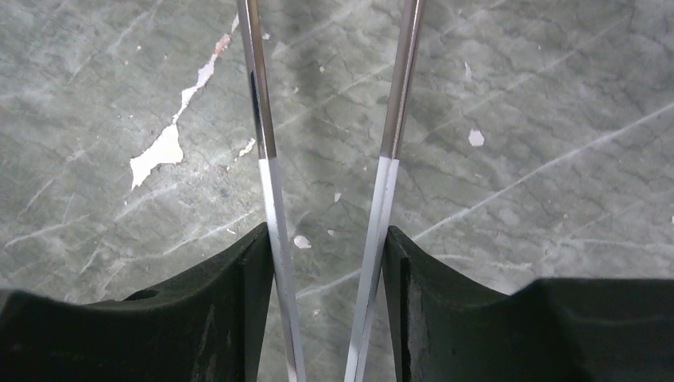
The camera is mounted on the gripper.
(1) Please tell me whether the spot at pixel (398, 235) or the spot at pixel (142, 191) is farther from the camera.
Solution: the spot at pixel (142, 191)
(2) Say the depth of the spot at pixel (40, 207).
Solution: 7.0 inches
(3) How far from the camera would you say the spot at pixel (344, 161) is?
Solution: 6.3 inches
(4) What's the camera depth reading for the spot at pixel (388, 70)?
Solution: 6.0 inches
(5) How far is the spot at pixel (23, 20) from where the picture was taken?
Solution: 6.3 inches
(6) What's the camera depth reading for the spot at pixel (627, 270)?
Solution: 6.3 inches
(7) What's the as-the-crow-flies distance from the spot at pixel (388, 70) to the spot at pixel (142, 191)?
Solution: 5.2 inches
